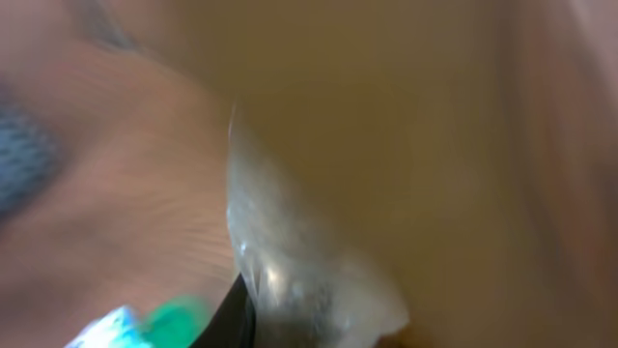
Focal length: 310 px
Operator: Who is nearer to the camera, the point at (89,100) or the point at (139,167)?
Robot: Closer: the point at (139,167)
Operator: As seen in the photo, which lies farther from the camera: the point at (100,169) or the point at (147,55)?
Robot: My answer is the point at (147,55).
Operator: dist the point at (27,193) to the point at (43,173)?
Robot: Roughly 3.9 centimetres.
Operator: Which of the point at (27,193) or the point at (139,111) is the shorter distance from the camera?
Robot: The closer one is the point at (27,193).
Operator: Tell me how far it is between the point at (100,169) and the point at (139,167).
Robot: It's about 7.1 centimetres.
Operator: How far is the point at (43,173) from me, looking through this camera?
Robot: Estimated at 52.0 centimetres.
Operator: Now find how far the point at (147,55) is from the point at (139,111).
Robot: It's about 18.1 centimetres.
